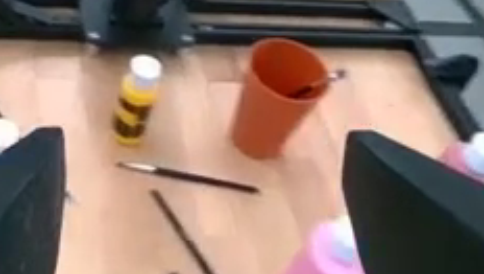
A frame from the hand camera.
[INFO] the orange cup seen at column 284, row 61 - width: 6 cm
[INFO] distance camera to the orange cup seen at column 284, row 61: 68 cm
